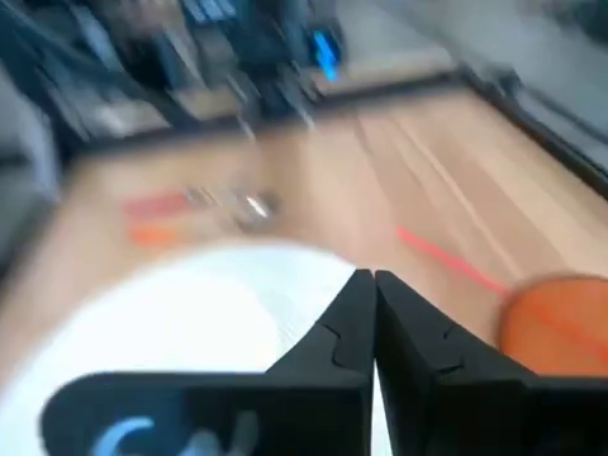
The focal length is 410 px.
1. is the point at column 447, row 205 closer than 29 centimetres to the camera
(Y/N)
N
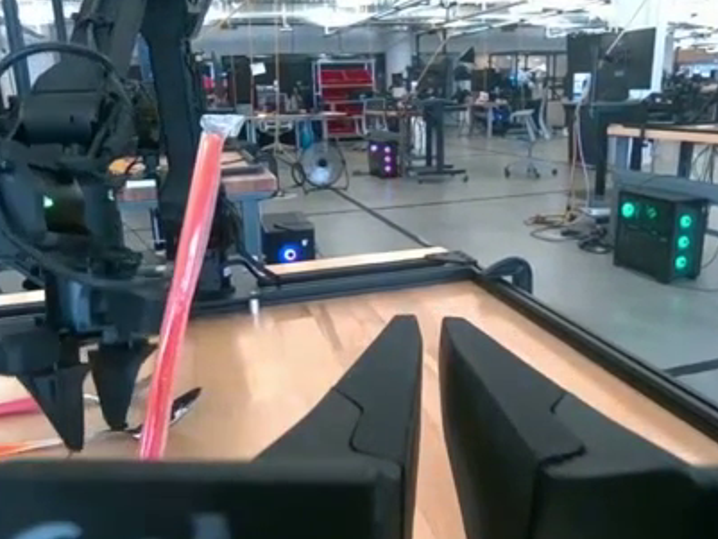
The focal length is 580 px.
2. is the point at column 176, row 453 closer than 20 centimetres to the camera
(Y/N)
N
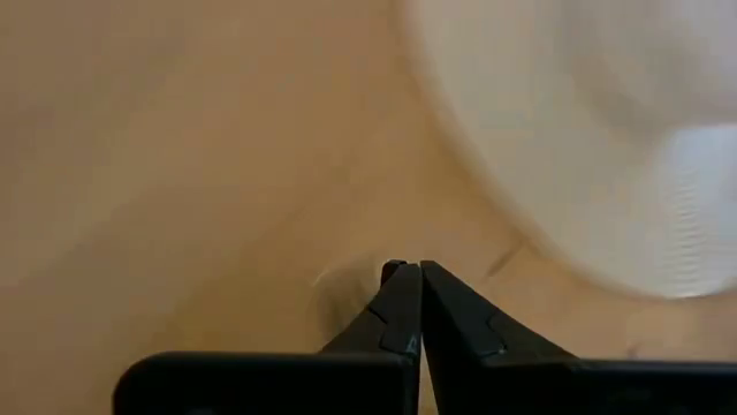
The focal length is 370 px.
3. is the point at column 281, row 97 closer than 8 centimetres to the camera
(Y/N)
N
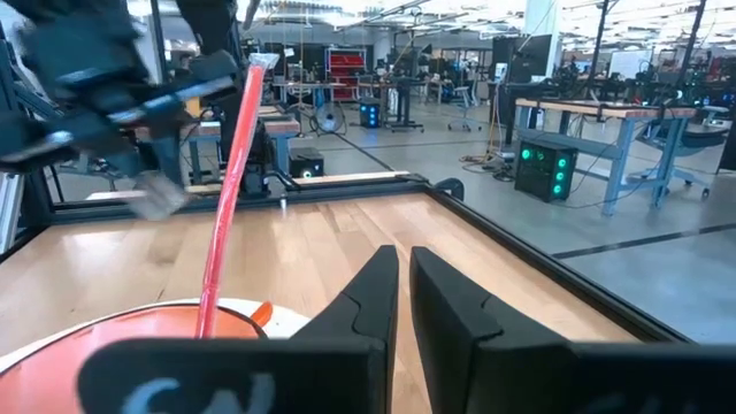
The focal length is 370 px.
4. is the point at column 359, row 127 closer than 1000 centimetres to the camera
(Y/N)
Y
